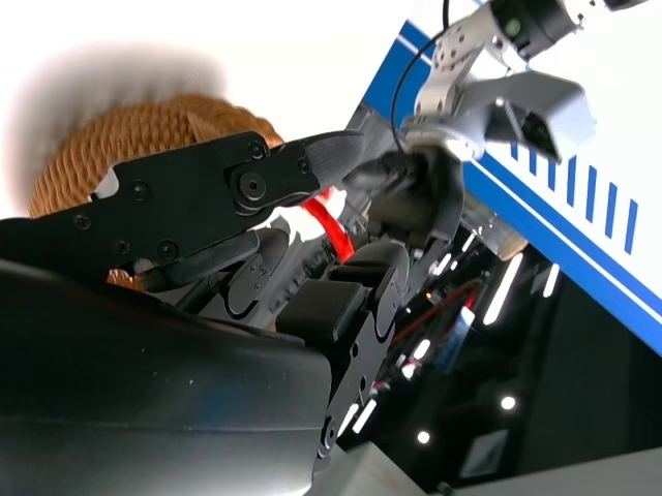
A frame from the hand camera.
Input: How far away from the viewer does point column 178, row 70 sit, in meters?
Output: 0.303
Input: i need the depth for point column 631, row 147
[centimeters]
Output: 95.4
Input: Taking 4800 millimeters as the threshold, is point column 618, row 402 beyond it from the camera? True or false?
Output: False.
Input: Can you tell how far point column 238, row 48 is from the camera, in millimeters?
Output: 341
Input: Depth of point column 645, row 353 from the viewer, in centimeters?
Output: 279.2
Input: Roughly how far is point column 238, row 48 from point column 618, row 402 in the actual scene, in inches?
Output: 129.3
